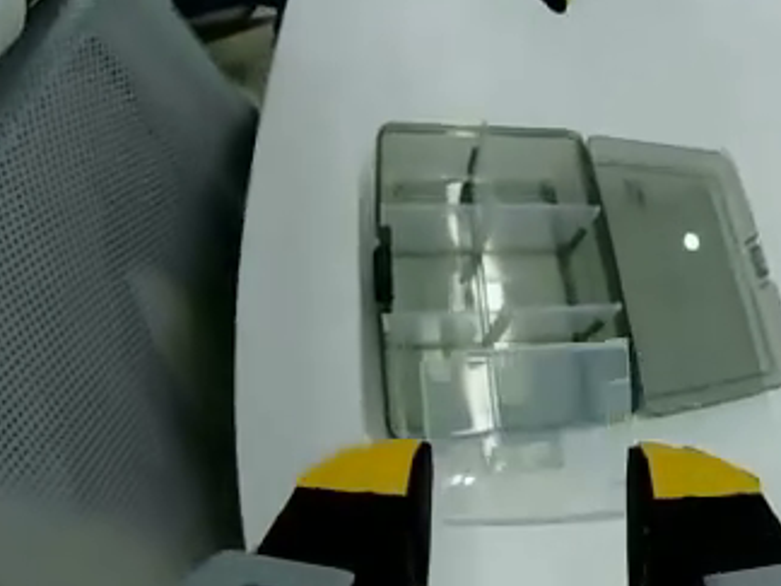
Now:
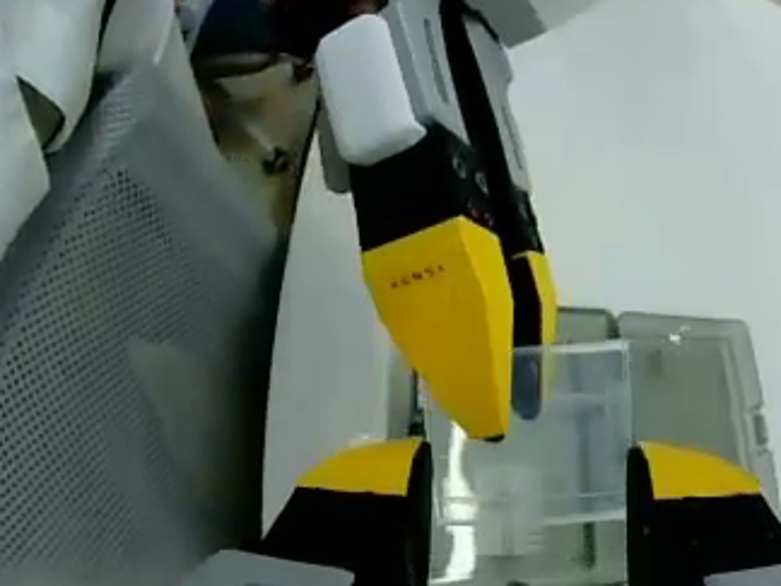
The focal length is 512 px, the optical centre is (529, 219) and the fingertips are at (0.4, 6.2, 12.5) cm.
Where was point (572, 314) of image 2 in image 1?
[537, 137]
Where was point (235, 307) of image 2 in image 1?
[206, 178]
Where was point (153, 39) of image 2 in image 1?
out of view
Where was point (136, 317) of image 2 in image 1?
[107, 177]
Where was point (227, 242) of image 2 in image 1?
[199, 115]
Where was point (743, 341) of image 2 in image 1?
[728, 172]
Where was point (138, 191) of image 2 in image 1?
[109, 57]
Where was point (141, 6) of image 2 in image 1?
out of view
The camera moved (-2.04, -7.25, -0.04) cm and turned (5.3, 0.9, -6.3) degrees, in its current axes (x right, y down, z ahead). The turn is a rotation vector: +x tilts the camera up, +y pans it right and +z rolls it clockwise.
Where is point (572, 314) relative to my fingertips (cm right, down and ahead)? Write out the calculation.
Match in image 1: (537, 137)
Lens distortion: small
Corrected for the turn = (537, 137) rotated by (-5.3, -0.9, 6.3) degrees = (535, 186)
Parallax in y = 186 - 314 = -128 px
Pixels from centre = 186 - 219 = -33 px
Depth = (focal length * move down - pixels from centre * move ahead) / parallax = (512 * (-7.25) - (-33) * (-0.04)) / (-128) = (-3712 - 1.32) / (-128) = -3713.32 / (-128) = 29.0 cm
Right of the camera = (x - centre x) * depth / focal length = (572 - 529) * 29.0 / 512 = 2.4 cm
Down from the camera = (y - centre y) * depth / focal length = (314 - 219) * 29.0 / 512 = 5.4 cm
Offset = (right, down, depth) - fingertips = (2.4, 5.4, 29.0) - (0.4, 6.2, 12.5) = (2.0, -0.8, 16.5) cm
Would the fingertips close on that exact spot? no
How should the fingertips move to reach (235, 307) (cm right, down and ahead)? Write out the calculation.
Match in image 1: (206, 178)
Lens distortion: too large to triangulate
Depth by eye ≈ 25.9 cm
Right of the camera ≈ -17.1 cm
Down from the camera ≈ 5.1 cm
Offset = (right, down, depth) - fingertips = (-17.1, 5.1, 25.9) - (0.4, 6.2, 12.5) = (-17.5, -1.1, 13.4) cm
Would the fingertips close on that exact spot? no
